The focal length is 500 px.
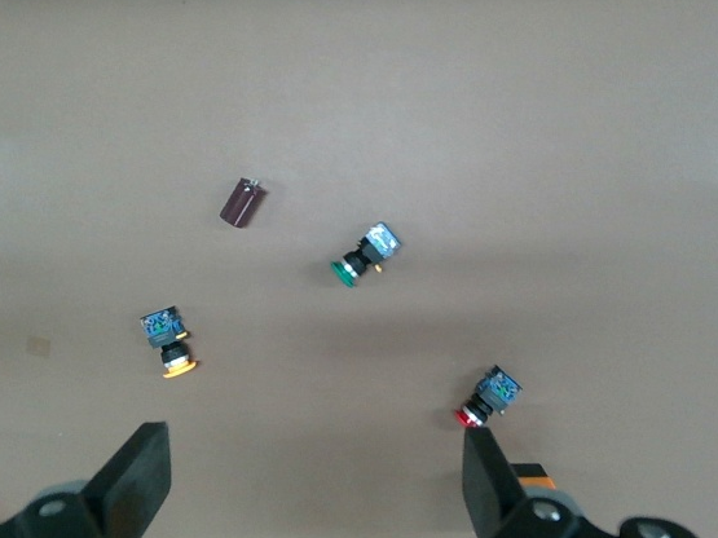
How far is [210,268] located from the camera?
0.593 m

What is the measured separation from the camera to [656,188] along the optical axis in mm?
562

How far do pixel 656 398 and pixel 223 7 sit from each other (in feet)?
2.223

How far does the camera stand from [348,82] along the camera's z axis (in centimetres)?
55.7

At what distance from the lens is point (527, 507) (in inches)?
4.27

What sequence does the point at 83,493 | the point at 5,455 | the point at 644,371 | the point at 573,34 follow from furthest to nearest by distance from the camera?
1. the point at 5,455
2. the point at 644,371
3. the point at 573,34
4. the point at 83,493

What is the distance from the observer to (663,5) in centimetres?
53.4

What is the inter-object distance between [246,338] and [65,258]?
24.0 centimetres

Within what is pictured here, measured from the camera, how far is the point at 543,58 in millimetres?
546

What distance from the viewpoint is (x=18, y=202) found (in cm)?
59.0

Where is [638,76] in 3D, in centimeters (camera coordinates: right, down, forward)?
(30.8, -21.2, 54.5)

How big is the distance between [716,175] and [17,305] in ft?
2.745

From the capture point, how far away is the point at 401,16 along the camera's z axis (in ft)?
1.787

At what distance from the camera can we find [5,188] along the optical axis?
0.588 metres

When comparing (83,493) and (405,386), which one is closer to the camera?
(83,493)

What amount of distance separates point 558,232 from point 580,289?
0.072 m

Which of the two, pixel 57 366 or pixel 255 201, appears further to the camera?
pixel 57 366

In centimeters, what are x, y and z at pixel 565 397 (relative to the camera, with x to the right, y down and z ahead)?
(24.6, 15.3, 60.0)

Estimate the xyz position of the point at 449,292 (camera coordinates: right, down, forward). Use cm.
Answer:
(10.5, 2.8, 58.7)

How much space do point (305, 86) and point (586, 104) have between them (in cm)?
31.4

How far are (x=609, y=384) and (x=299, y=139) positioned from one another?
464 millimetres

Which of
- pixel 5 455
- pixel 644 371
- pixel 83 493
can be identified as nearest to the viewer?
pixel 83 493

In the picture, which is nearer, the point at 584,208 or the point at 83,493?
the point at 83,493
